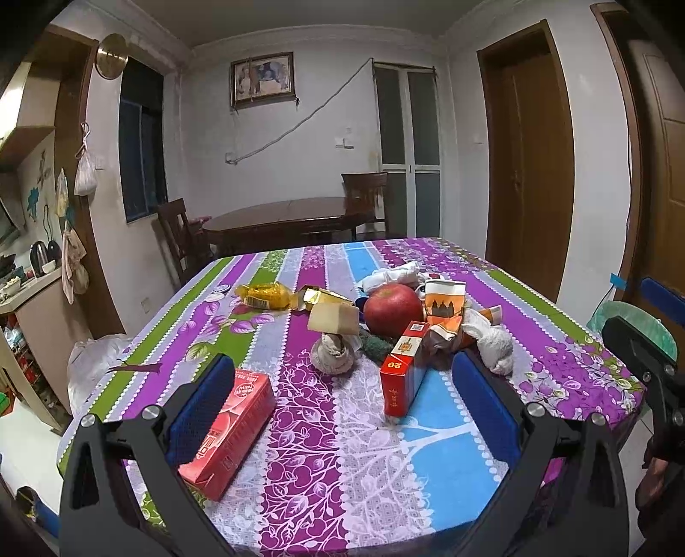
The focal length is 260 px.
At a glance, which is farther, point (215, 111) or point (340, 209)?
point (215, 111)

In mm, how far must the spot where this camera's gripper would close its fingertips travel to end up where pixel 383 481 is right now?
126

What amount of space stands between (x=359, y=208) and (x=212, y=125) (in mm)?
1733

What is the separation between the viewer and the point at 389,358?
0.220 m

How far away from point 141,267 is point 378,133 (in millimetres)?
2292

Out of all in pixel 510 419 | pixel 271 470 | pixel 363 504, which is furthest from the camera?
pixel 271 470

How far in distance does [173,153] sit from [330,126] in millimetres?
1530

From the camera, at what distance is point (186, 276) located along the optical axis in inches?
72.51

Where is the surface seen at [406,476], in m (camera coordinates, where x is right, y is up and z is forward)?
(0.048, -0.152, 0.162)

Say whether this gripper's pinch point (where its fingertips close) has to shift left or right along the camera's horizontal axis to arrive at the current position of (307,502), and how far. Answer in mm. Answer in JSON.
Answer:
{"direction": "left", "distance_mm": 28}

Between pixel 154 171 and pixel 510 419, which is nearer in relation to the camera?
pixel 510 419

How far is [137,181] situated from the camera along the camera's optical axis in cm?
142.8

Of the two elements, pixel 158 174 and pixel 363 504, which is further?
pixel 158 174

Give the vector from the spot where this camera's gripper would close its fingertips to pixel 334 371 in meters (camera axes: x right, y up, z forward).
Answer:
(-0.012, -0.059, 0.141)

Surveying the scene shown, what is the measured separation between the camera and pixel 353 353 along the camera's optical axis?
301 mm

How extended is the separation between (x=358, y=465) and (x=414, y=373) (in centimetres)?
9.8

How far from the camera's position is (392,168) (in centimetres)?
236.8

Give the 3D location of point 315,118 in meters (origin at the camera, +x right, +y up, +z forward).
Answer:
(-0.271, 1.505, 2.038)

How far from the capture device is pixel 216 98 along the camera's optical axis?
1802 mm

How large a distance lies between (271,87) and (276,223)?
165.4 cm

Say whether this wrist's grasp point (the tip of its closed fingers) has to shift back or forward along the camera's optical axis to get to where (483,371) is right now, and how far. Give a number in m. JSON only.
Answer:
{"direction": "back", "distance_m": 0.044}

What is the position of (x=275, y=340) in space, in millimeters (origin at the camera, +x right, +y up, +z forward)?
(-99, -80, 357)

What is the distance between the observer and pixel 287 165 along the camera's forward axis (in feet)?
7.137

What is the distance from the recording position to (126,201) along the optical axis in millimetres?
1272

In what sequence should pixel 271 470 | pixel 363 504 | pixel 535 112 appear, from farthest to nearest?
pixel 535 112 → pixel 271 470 → pixel 363 504

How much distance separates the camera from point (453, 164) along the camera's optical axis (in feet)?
7.691

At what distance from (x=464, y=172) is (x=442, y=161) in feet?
0.828
